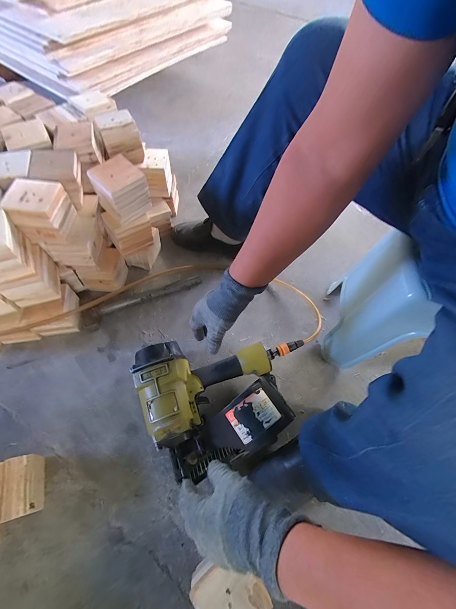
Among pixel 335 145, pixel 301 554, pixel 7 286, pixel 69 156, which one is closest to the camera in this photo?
pixel 301 554

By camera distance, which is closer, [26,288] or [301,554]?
[301,554]

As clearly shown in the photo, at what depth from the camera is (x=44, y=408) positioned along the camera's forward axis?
579 millimetres

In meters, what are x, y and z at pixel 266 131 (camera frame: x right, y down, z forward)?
(0.074, -0.333, 0.505)

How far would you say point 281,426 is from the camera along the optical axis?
0.471 meters

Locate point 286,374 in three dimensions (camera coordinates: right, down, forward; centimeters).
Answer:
(14.8, 17.8, 65.1)

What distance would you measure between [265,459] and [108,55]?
142.0 centimetres

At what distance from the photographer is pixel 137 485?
20.46 inches

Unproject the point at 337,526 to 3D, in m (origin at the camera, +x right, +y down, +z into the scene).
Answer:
(0.207, 0.419, 0.479)

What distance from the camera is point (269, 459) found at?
523 millimetres

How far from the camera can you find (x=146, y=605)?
1.440 feet

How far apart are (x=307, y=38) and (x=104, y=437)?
82.4 cm

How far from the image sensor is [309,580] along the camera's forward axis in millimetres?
223

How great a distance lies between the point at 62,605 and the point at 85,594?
3.9cm

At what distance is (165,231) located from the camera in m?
0.828

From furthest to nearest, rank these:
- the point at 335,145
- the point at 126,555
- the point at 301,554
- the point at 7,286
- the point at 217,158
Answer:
the point at 217,158, the point at 7,286, the point at 126,555, the point at 335,145, the point at 301,554

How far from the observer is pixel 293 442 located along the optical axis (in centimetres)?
52.2

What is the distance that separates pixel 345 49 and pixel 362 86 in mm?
39

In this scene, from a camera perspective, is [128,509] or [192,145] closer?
[128,509]

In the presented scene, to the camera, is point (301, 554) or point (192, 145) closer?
point (301, 554)

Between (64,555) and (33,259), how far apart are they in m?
0.571

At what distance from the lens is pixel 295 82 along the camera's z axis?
0.438m

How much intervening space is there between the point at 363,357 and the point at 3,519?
744mm
